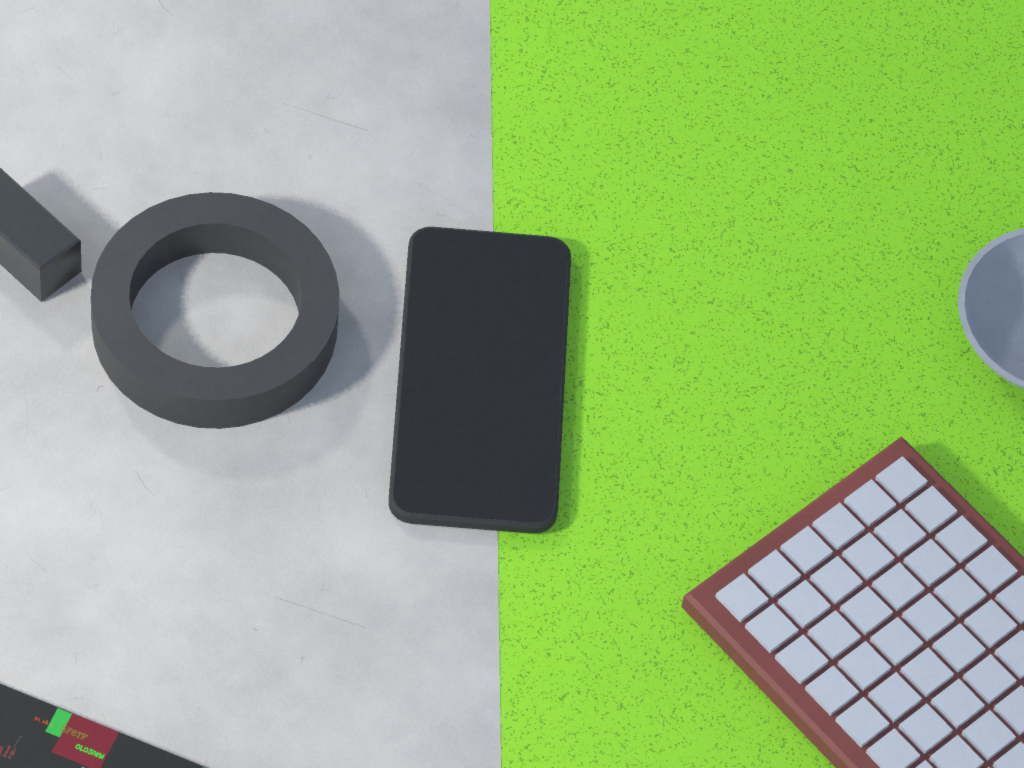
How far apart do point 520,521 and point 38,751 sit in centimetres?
23.3

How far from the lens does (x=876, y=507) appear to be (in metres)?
1.726

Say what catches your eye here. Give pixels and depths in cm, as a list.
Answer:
- phone [481,381]: 175.6 cm

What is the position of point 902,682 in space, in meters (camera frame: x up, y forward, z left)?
(-0.127, 1.682, -0.166)

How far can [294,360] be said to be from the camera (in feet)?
5.694

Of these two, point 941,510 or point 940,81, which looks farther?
point 940,81

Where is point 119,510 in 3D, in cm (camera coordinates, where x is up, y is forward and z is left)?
(-5.5, 171.7, 17.0)

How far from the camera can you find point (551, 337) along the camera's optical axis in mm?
1771

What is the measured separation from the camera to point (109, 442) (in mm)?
1735

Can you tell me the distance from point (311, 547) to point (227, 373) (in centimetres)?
8.5

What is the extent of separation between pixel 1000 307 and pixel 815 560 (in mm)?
170

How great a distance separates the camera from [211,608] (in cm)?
169.5

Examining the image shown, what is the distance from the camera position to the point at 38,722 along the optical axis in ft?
5.414

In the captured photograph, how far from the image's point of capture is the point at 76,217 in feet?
5.891

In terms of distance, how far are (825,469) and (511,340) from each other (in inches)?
5.94

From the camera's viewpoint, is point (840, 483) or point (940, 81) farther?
point (940, 81)

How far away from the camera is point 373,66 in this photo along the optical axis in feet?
6.078

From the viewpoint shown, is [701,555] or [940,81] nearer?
[701,555]
